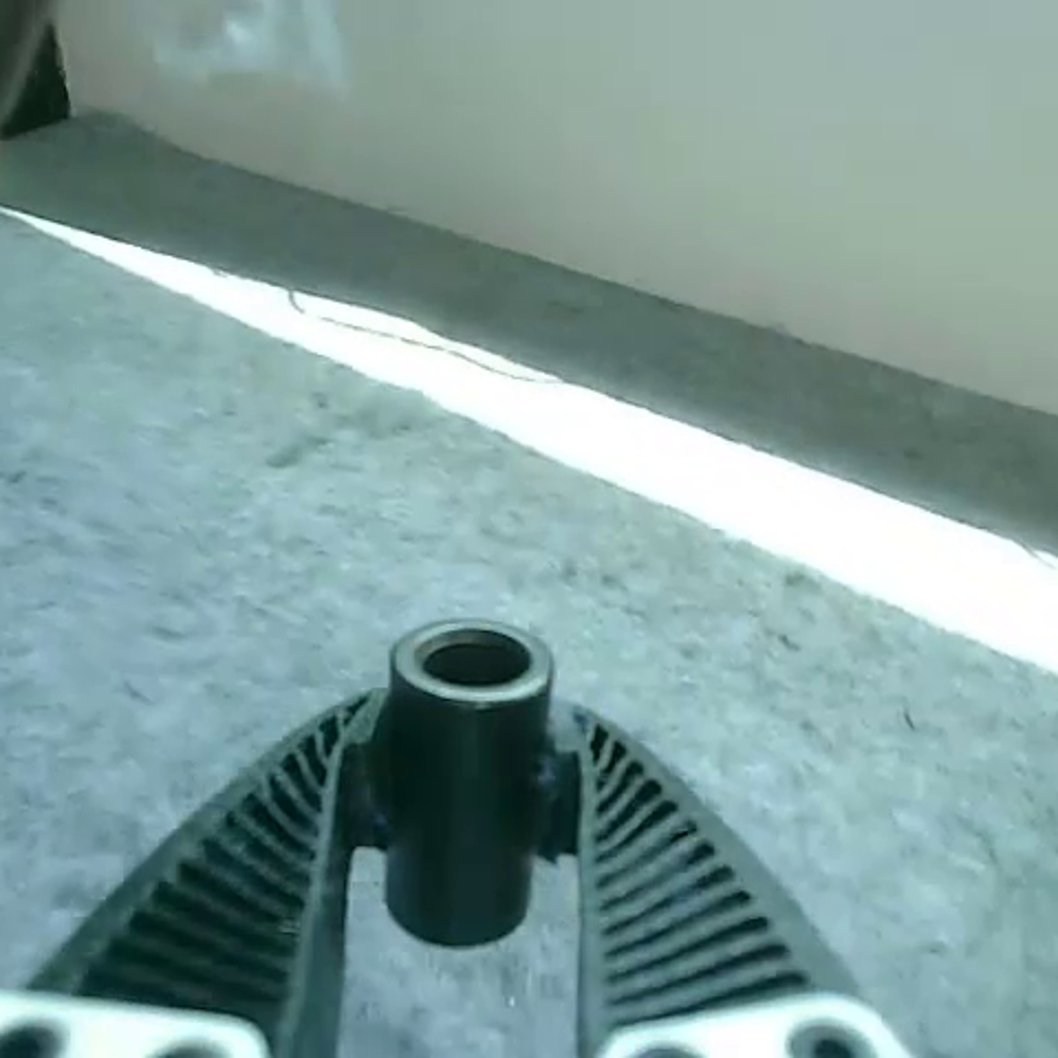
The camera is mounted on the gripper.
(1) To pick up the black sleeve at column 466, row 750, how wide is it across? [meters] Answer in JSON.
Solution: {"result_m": 0.021}
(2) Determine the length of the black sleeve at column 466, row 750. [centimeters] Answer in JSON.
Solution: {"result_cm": 3.8}
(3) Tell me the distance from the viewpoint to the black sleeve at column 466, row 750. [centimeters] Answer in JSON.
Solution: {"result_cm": 10.8}
